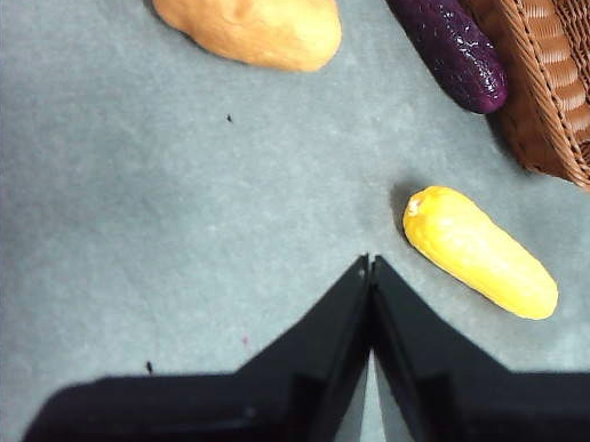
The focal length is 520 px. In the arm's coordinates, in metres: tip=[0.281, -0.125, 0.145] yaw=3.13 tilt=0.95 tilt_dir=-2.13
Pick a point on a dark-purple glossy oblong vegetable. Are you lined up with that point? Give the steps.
Dark-purple glossy oblong vegetable: at (459, 54)
Going straight down, the gripper lands at: (196, 326)
Offset right in the picture ~ 0.141 m
Offset up in the picture ~ 0.182 m
Picture right, in the arm's axes = (cos(yaw), sin(yaw)) = (cos(3.13), sin(3.13)) = (-1.000, 0.012)
Picture up, in the arm's axes = (-sin(yaw), cos(yaw)) = (-0.012, -1.000)
Move = offset right * picture right + offset up * picture up = 0.141 * (-1.000, 0.012) + 0.182 * (-0.012, -1.000) = (-0.143, -0.180) m
New position = tip + move = (0.281, -0.125) + (-0.143, -0.180) = (0.138, -0.305) m
Length of the move = sqrt((-0.143)**2 + (-0.180)**2) = 0.230 m
Lined up (within 0.02 m)? 0.230 >= 0.02, so no
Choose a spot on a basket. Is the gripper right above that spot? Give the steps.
Basket: at (585, 117)
Going straight down, the gripper lands at: (196, 326)
Offset right in the picture ~ 0.329 m
Offset up in the picture ~ 0.205 m
Picture right, in the arm's axes = (cos(yaw), sin(yaw)) = (cos(3.13), sin(3.13)) = (-1.000, 0.012)
Picture up, in the arm's axes = (-sin(yaw), cos(yaw)) = (-0.012, -1.000)
Move = offset right * picture right + offset up * picture up = 0.329 * (-1.000, 0.012) + 0.205 * (-0.012, -1.000) = (-0.331, -0.201) m
New position = tip + move = (0.281, -0.125) + (-0.331, -0.201) = (-0.050, -0.326) m
Length of the move = sqrt((-0.331)**2 + (-0.201)**2) = 0.387 m
Lined up (within 0.02 m)? 0.387 >= 0.02, so no
